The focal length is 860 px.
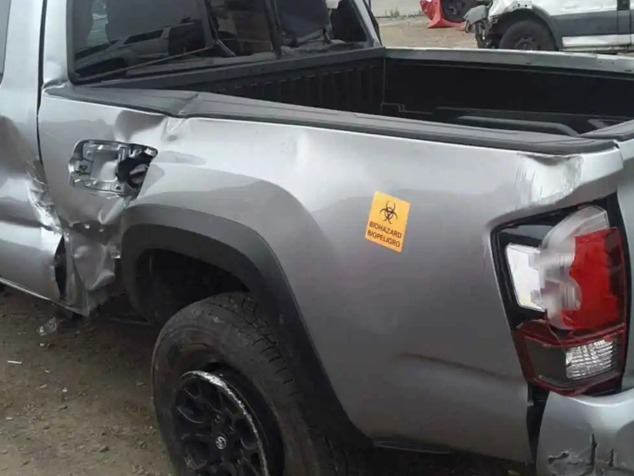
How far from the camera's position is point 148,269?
2.87 meters

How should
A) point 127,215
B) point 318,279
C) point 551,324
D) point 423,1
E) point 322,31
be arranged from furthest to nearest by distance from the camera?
point 423,1
point 322,31
point 127,215
point 318,279
point 551,324

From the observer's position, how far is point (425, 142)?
207 centimetres

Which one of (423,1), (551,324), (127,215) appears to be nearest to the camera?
(551,324)

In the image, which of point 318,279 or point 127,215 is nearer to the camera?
point 318,279

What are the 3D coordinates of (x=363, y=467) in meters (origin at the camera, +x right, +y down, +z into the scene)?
(0.14, 0.68, 2.56)

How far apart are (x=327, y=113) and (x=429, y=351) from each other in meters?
0.73

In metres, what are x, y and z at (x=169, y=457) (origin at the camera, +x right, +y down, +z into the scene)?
(-0.53, 0.78, 3.07)

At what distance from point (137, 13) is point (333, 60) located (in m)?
0.93

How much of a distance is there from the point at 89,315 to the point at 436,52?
1.94m

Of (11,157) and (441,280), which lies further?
(11,157)

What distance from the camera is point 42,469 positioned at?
130 inches

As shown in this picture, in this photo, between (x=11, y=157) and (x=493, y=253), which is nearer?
(x=493, y=253)

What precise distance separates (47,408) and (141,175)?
4.81 feet

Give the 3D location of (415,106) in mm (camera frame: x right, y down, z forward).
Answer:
(464, -617, 4044)

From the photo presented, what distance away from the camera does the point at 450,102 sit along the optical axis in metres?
3.94

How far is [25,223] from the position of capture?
3374mm

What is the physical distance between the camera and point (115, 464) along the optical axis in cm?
328

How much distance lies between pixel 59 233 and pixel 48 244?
6 cm

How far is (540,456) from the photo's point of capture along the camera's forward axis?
1958 millimetres

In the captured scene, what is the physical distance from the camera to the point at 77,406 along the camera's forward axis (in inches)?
147

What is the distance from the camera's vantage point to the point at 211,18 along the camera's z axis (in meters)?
3.59

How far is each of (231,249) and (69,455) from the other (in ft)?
4.75
